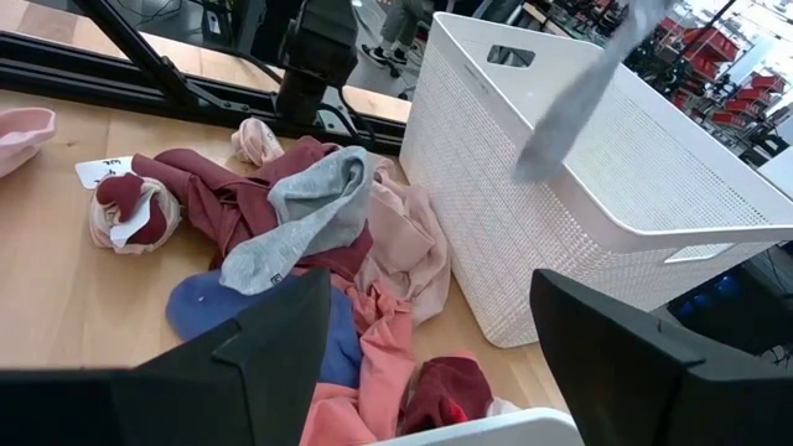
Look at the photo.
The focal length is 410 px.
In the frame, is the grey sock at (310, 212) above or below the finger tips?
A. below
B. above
B. above
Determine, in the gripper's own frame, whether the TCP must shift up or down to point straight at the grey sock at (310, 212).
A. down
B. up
A. down
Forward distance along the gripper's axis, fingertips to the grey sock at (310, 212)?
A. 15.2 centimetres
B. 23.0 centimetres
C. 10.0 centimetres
B. 23.0 centimetres
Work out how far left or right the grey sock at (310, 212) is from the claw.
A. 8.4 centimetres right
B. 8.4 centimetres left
B. 8.4 centimetres left
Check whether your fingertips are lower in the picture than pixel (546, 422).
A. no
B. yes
A. no
